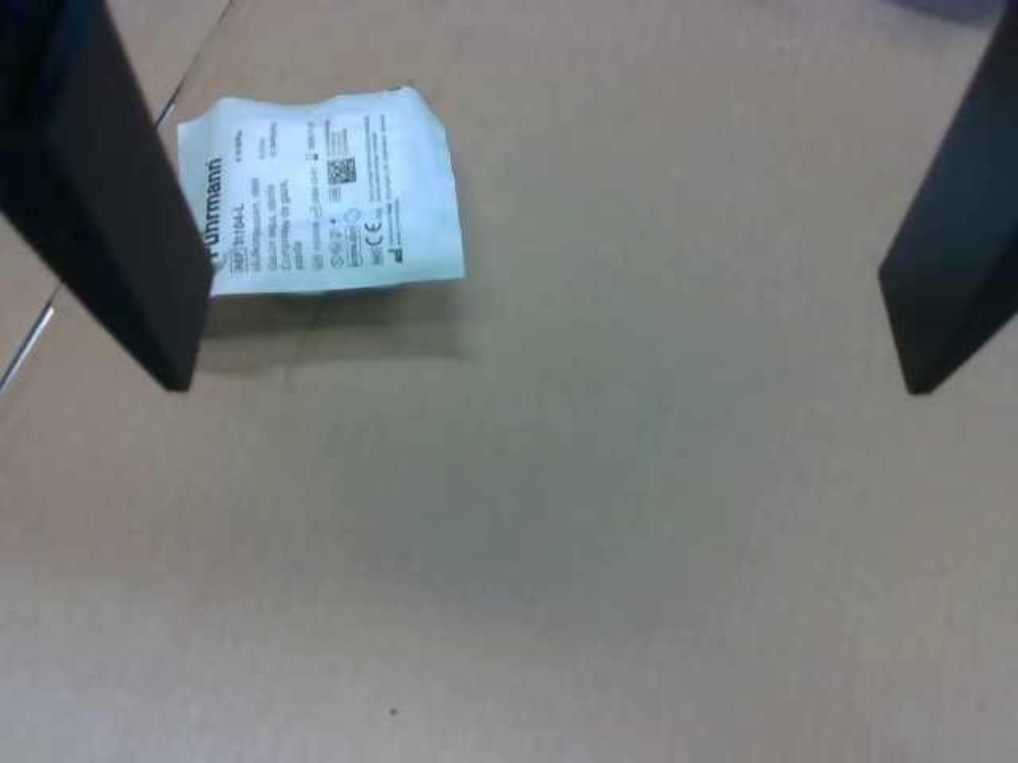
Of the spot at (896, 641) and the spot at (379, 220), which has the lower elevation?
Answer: It's the spot at (896, 641).
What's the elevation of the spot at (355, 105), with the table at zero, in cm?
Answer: Its height is 2.8 cm.
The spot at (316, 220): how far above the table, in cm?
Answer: Its height is 2.9 cm.
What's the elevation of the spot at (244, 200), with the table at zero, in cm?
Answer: It's 2.7 cm up.
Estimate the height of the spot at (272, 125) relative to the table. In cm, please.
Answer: Its height is 2.6 cm.
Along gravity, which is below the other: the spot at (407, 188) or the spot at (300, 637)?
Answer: The spot at (300, 637) is lower.
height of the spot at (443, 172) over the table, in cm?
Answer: Its height is 3.1 cm.
